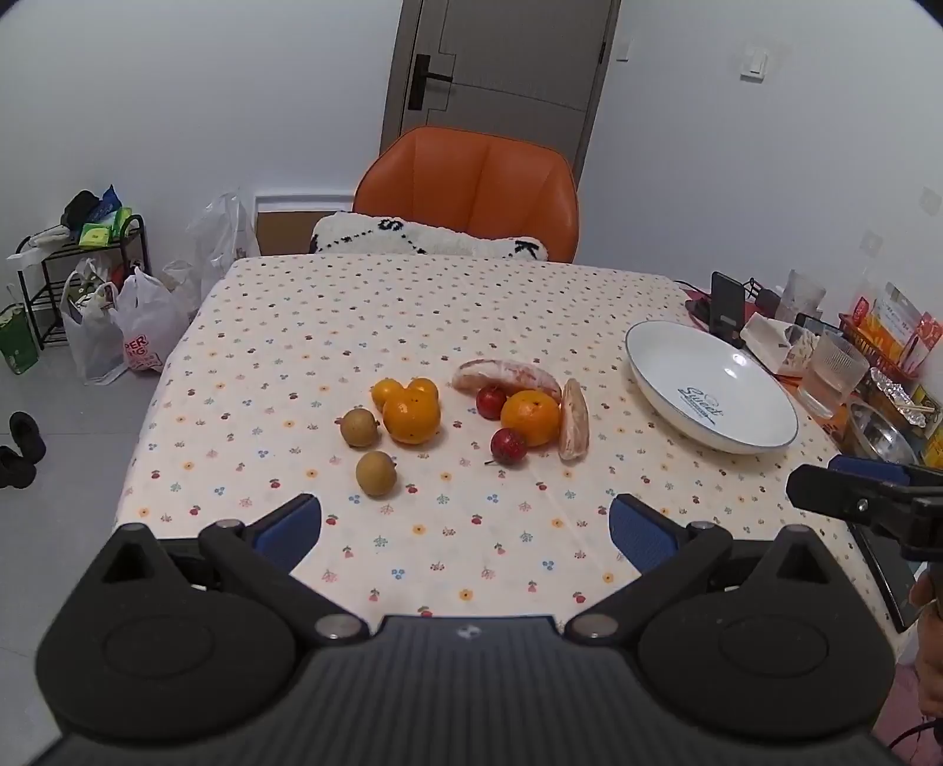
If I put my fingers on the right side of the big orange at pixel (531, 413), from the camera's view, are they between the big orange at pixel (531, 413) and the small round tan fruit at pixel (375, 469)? no
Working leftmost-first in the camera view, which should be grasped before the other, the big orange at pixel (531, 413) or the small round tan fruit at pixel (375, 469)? the small round tan fruit
